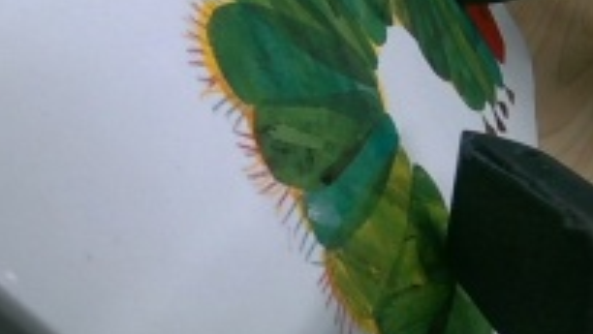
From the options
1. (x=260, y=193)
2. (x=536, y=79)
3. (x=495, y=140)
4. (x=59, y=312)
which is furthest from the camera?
(x=536, y=79)

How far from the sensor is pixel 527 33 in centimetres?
25.1

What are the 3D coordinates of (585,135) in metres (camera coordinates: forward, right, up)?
(0.230, 0.095, 0.011)

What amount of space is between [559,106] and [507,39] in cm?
4.3

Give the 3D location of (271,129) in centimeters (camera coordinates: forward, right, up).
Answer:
(7.9, -0.3, 0.5)

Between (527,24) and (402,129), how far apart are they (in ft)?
0.559

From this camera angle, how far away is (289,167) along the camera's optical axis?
8.0 cm

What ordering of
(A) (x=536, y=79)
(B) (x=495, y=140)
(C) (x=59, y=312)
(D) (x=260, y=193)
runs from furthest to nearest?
1. (A) (x=536, y=79)
2. (B) (x=495, y=140)
3. (D) (x=260, y=193)
4. (C) (x=59, y=312)

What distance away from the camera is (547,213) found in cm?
7.9

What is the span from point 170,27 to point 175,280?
2.9 cm

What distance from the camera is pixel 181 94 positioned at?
0.222 feet

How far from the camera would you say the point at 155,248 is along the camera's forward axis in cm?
5.9

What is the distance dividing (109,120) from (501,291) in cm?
5.8

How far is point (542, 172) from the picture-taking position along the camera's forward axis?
3.41 inches

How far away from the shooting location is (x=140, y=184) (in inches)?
2.37

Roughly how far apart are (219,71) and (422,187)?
0.045 meters

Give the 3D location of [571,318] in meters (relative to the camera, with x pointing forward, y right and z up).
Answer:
(0.076, 0.030, -0.017)

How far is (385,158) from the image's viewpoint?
9.9 centimetres

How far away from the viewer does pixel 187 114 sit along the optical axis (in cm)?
6.8

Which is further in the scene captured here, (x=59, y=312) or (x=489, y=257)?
(x=489, y=257)

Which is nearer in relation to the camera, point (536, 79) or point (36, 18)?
point (36, 18)

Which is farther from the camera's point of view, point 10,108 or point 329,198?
point 329,198
